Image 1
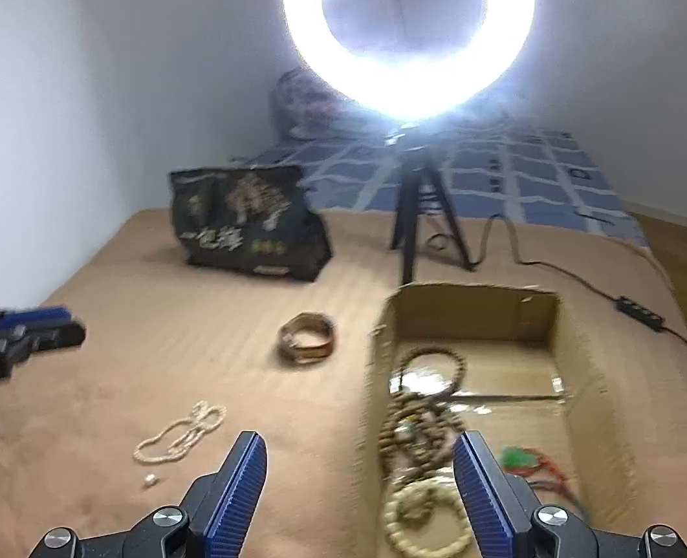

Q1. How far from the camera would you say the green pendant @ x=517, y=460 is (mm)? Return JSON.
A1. {"answer_mm": 255}

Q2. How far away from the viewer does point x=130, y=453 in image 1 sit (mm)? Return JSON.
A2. {"answer_mm": 301}

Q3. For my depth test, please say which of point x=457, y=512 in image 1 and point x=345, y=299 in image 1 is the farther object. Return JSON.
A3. {"answer": "point x=345, y=299 in image 1"}

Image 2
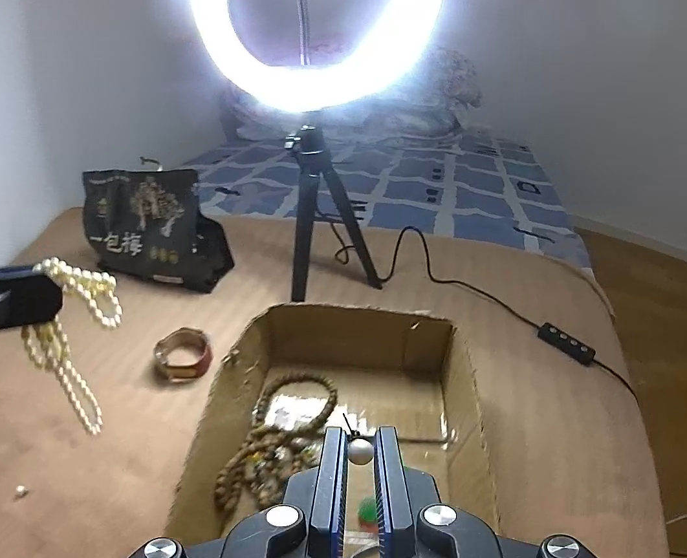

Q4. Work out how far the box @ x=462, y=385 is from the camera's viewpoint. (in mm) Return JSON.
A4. {"answer_mm": 271}

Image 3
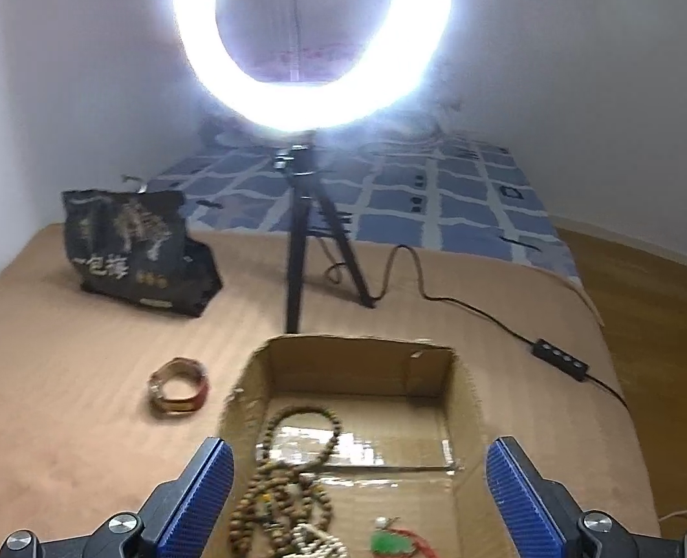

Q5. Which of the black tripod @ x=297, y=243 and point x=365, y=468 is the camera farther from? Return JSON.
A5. {"answer": "black tripod @ x=297, y=243"}

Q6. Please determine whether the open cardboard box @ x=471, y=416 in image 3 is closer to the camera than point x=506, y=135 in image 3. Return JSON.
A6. {"answer": true}

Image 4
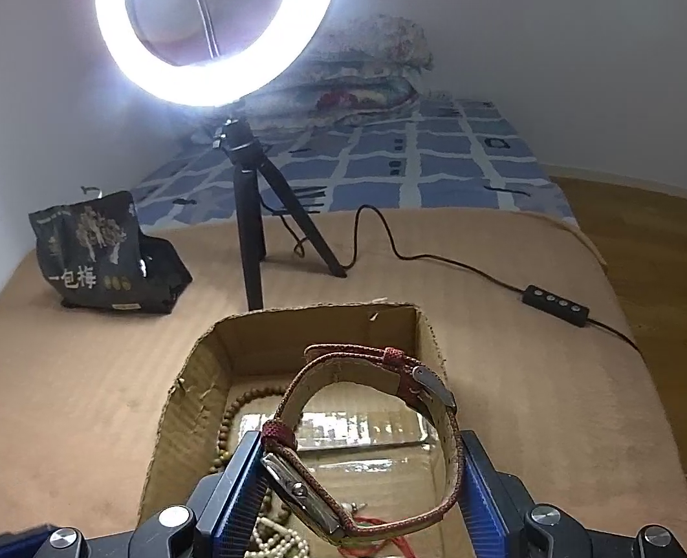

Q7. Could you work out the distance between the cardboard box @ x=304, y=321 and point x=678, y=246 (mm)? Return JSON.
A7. {"answer_mm": 1373}

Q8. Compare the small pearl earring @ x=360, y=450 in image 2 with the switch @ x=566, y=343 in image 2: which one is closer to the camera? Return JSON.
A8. {"answer": "small pearl earring"}

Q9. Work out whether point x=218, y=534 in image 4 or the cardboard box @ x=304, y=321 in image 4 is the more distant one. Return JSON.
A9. {"answer": "cardboard box @ x=304, y=321 in image 4"}

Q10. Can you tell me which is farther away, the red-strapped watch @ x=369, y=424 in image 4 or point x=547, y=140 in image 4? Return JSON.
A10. {"answer": "point x=547, y=140 in image 4"}

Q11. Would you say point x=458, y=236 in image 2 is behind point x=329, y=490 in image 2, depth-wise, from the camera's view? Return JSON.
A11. {"answer": true}

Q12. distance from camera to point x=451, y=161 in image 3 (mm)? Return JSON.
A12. {"answer_mm": 1098}

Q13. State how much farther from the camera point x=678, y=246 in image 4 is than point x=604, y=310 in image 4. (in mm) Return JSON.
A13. {"answer_mm": 657}

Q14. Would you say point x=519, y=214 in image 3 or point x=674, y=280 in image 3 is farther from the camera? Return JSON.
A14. {"answer": "point x=674, y=280 in image 3"}

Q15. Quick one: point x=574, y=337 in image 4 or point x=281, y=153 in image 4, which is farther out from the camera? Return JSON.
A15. {"answer": "point x=281, y=153 in image 4"}

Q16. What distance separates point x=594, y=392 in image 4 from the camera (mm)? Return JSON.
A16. {"answer_mm": 265}

